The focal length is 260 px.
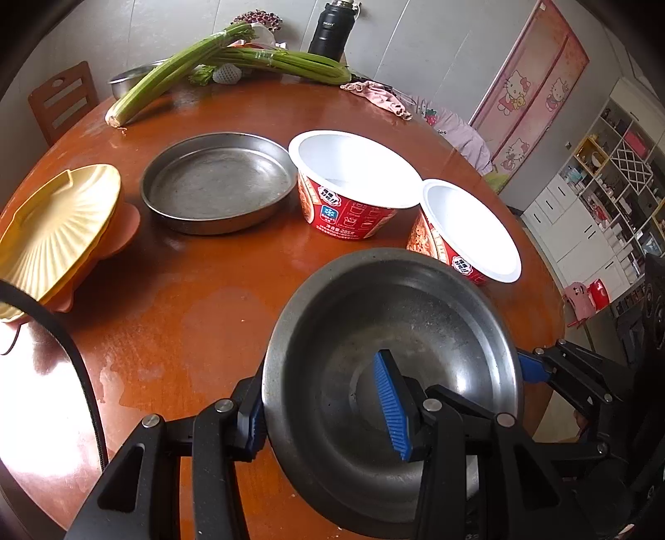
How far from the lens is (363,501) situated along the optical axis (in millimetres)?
82

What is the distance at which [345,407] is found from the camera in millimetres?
125

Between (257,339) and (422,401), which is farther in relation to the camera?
(257,339)

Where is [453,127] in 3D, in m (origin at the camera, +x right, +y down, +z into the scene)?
(0.630, -0.828, 0.990)

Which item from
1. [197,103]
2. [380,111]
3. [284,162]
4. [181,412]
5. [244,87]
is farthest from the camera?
[380,111]

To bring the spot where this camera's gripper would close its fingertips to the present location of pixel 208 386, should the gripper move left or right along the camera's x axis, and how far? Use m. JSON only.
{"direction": "left", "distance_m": 0.064}

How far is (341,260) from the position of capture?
123 mm

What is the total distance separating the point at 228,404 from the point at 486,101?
1898 millimetres

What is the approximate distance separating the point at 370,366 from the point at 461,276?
0.253 ft

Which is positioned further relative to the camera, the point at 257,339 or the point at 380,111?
the point at 380,111

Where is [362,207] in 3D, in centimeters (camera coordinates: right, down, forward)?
(2.1, -5.4, 15.9)

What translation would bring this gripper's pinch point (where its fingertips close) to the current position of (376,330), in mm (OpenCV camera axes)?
(27, -12, 15)

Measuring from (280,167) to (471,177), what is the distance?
0.372 meters

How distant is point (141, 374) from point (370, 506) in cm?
13.3

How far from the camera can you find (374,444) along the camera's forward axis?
11.8 cm

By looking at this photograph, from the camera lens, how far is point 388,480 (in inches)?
3.98

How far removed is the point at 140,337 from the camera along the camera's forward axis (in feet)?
0.386

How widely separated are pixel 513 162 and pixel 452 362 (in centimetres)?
237.6

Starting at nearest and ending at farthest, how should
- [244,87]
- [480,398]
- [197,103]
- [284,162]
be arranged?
[480,398], [284,162], [197,103], [244,87]

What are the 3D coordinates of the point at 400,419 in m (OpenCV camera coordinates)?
(0.024, 0.044, 0.076)

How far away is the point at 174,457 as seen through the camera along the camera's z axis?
0.062 meters

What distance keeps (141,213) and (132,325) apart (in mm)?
100

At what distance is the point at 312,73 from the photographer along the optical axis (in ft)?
1.483

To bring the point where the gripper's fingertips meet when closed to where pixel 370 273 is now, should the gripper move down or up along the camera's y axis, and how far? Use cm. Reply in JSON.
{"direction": "up", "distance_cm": 4.3}

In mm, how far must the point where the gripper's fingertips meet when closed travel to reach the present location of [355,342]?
19

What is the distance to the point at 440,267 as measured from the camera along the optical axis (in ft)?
0.453
